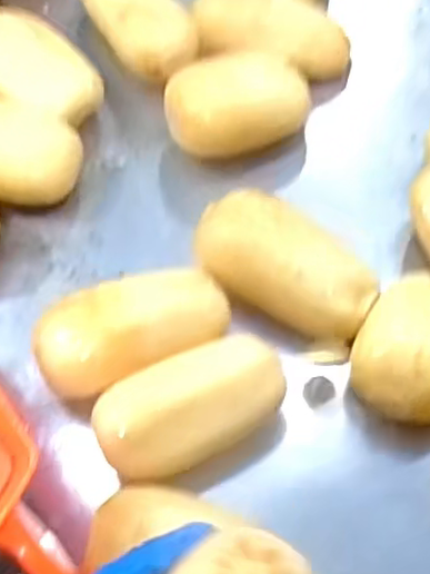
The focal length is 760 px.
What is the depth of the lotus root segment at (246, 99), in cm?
67.2
